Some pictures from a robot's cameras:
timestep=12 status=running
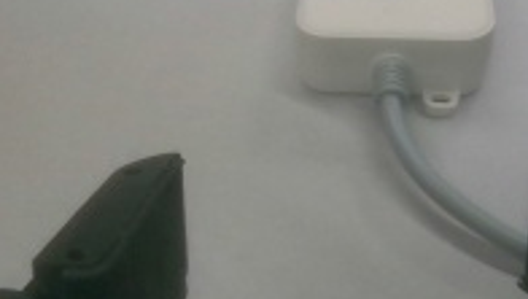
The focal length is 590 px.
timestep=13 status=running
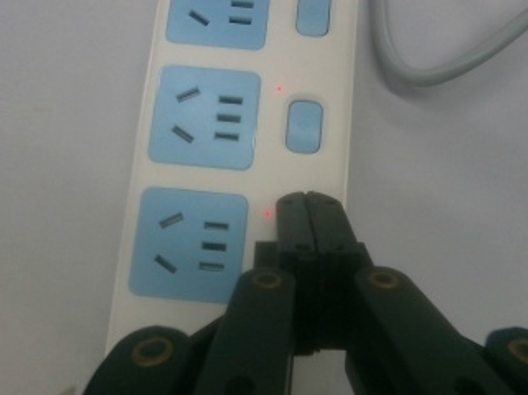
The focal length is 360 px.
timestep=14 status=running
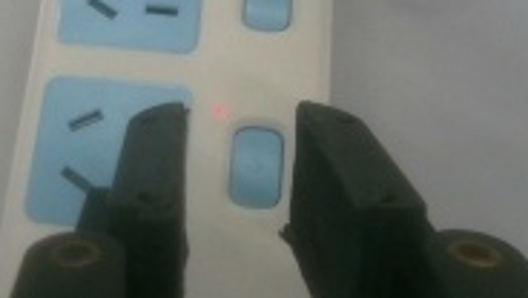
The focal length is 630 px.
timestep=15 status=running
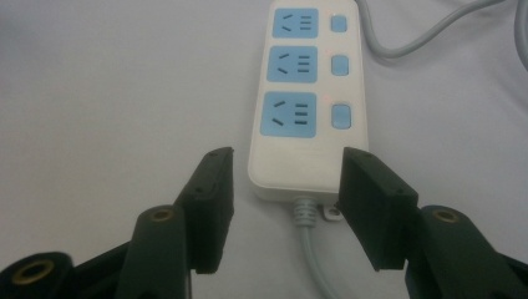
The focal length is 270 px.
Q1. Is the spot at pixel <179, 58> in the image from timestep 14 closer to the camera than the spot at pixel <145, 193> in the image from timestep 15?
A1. yep

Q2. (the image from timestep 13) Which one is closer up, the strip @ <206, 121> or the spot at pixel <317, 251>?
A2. the spot at pixel <317, 251>

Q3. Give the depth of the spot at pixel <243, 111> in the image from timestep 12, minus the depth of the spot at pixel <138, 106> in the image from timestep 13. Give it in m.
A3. 0.073 metres

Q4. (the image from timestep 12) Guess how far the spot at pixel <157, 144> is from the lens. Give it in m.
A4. 0.217 metres

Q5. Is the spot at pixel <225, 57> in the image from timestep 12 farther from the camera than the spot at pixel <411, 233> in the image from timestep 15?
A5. yep

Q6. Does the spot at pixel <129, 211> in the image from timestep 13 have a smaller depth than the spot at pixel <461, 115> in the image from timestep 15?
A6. yep

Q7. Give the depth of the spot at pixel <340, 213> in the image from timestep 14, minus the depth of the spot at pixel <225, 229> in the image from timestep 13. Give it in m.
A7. -0.034 metres

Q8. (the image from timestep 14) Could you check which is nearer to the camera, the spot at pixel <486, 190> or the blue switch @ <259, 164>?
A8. the blue switch @ <259, 164>

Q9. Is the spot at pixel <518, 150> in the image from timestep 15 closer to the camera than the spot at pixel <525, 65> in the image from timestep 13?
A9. nope

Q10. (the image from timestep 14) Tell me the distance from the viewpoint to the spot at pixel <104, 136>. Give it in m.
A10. 0.138 metres

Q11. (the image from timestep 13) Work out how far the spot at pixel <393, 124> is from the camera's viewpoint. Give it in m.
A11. 0.148 metres

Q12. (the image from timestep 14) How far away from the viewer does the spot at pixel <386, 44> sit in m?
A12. 0.182 metres

